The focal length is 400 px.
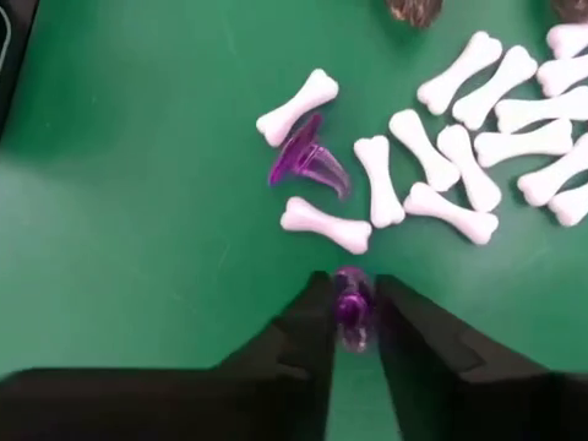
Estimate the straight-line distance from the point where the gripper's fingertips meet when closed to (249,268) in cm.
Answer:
3.1

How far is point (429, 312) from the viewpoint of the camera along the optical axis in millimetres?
77

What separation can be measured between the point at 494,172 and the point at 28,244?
13.9cm

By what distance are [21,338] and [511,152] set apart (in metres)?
0.15

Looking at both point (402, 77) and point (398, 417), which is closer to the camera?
point (398, 417)

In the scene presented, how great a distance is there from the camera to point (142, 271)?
0.12 metres

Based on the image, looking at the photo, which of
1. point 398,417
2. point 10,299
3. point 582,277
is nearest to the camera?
point 398,417

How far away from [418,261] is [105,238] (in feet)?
0.30

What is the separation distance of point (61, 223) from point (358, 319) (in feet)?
0.31

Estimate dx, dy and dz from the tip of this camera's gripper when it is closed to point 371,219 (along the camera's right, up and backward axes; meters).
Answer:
(0.004, 0.019, 0.000)

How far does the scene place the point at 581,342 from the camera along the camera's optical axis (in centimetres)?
10.2

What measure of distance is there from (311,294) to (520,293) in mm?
60

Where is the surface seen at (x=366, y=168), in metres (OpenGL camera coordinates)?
(0.020, 0.014, -0.109)

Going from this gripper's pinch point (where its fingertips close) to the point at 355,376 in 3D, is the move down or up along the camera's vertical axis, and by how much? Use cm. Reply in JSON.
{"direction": "down", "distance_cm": 2.5}

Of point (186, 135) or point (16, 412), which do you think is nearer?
point (16, 412)

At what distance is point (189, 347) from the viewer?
11.8cm

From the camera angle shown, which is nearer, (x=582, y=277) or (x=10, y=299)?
(x=582, y=277)

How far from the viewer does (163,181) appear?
0.12 m

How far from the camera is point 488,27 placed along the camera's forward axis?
10.6 centimetres

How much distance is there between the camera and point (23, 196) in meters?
0.13

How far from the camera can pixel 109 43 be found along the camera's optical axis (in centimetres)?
12.3

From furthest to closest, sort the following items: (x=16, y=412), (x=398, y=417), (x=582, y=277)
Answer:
(x=582, y=277), (x=398, y=417), (x=16, y=412)

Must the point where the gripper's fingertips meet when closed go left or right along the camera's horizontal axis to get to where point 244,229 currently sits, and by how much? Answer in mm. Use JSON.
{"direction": "left", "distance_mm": 31}

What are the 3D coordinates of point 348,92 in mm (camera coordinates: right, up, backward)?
(16, 36, -112)

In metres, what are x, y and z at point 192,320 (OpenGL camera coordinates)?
(-0.029, -0.029, -0.118)

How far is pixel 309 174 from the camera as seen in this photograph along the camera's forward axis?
11.1 centimetres

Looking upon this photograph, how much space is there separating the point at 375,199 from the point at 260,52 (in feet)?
0.18
